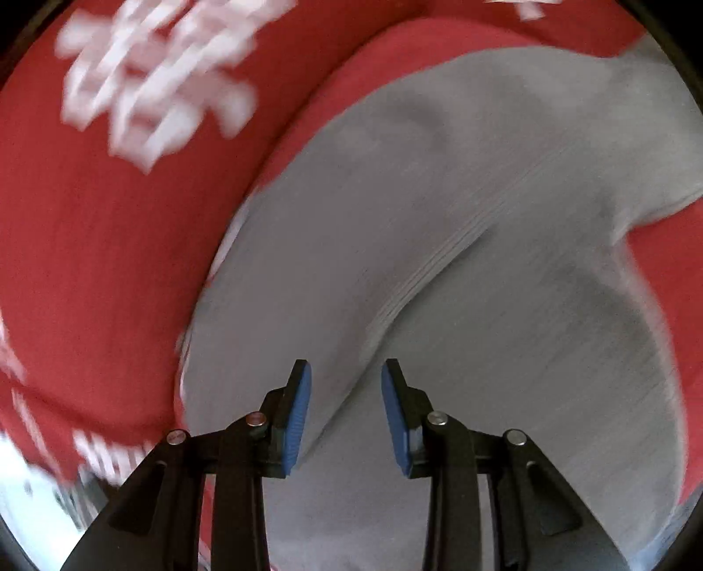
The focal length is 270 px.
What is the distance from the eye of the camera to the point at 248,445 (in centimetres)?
6.4

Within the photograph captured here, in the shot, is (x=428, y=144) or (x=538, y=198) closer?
(x=538, y=198)

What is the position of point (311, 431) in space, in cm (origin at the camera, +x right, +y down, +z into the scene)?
(-2.5, 9.7, 17.9)

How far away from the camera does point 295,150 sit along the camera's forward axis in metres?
0.215

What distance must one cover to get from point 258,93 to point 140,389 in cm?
45.4

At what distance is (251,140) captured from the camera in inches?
8.56

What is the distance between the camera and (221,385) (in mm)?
261

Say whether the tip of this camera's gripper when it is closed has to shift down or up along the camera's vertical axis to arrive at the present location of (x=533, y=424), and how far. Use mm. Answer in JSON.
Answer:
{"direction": "down", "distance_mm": 25}

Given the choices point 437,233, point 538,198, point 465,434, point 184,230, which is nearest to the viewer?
point 465,434

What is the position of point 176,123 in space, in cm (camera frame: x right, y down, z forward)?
(-14.0, -14.5, 15.7)

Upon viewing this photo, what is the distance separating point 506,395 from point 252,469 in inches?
4.51

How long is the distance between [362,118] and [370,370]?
0.581 feet

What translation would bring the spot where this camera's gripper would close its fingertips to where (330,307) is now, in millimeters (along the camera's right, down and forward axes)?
(-11, -30, 46)

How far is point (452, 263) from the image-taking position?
0.423 feet

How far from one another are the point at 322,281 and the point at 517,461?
15.3 centimetres

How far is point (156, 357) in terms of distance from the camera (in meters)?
0.322

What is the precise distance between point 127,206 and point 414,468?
0.914ft

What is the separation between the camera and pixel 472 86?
11.7 centimetres

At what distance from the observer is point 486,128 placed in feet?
0.375

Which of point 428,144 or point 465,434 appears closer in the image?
point 465,434

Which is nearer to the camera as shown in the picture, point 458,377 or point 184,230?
point 458,377

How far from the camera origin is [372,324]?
0.156 metres

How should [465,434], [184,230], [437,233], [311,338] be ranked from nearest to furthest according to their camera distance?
[465,434]
[437,233]
[311,338]
[184,230]

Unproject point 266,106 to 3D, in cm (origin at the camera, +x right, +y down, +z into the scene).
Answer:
(-7.3, -17.9, 19.8)

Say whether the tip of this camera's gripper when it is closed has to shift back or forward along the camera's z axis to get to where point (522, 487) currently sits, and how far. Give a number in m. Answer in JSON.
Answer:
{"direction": "back", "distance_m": 0.087}

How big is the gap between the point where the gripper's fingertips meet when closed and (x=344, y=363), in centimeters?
3.6

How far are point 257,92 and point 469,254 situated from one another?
221 mm
